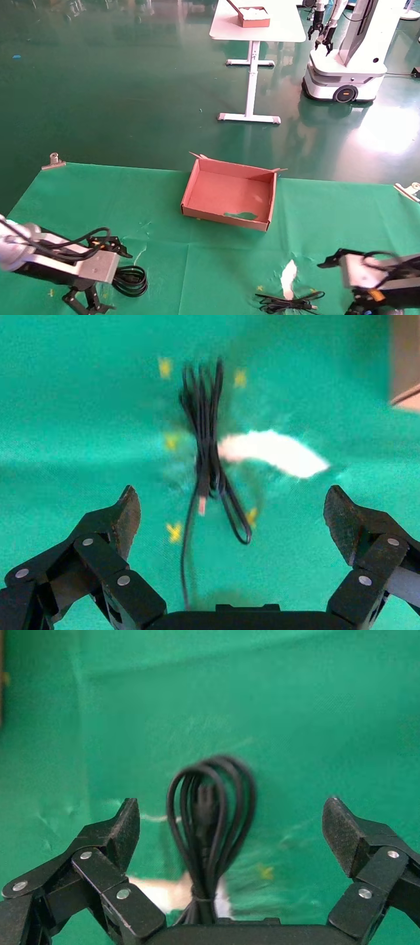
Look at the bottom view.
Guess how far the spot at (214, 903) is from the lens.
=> The spot at (214, 903) sits about 24.3 centimeters away.
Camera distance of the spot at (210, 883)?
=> 23.9 centimeters from the camera.
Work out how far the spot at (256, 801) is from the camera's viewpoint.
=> It's about 24.2 centimeters away.
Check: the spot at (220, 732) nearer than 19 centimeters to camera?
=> no
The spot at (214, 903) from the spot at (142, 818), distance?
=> The distance is about 9.8 centimeters.
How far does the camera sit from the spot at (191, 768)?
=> Around 24.5 centimeters.
